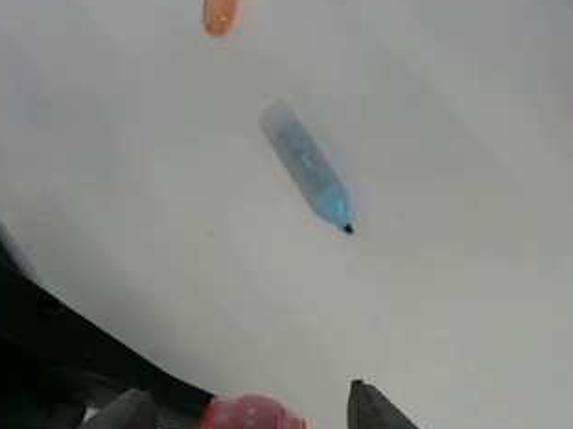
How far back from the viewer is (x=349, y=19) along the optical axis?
0.493 metres

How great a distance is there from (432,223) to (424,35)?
11.8 cm

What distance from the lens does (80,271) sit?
551 millimetres

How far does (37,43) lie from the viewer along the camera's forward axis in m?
0.605

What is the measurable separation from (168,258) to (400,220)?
0.171 meters

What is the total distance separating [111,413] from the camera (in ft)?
0.398

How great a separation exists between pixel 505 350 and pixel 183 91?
28.9 cm

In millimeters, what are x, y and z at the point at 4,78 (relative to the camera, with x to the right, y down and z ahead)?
(-234, -112, 615)

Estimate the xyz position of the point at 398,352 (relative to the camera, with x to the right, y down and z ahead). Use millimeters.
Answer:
(69, 85, 440)

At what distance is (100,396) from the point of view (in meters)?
0.206

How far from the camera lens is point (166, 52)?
550 mm

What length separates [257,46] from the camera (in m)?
0.519

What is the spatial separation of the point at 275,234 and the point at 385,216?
76 millimetres

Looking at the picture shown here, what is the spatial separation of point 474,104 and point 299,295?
0.525 feet

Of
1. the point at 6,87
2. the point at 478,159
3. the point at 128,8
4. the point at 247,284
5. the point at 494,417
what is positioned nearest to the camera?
the point at 494,417

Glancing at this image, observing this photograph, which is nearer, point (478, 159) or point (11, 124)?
point (478, 159)

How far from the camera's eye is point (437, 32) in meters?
0.466

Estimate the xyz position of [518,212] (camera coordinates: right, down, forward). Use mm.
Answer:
(134, 0, 426)

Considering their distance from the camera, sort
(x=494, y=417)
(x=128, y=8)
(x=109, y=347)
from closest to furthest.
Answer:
(x=109, y=347) → (x=494, y=417) → (x=128, y=8)

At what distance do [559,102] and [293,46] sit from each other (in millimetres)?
177

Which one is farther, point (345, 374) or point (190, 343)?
point (190, 343)

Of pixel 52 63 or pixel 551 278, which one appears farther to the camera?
pixel 52 63

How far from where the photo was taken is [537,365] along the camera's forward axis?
1.333ft
